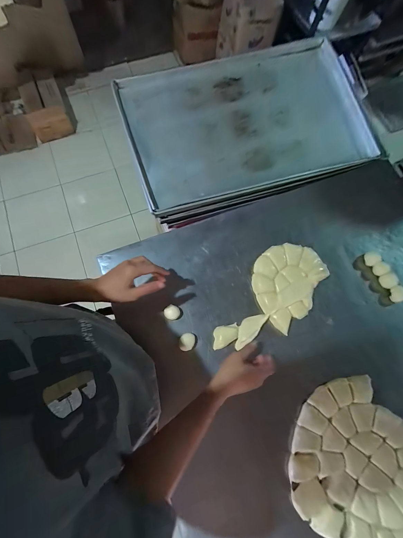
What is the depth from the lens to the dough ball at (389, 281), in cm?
59.4
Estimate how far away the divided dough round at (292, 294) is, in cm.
58.2
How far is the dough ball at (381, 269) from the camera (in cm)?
60.0
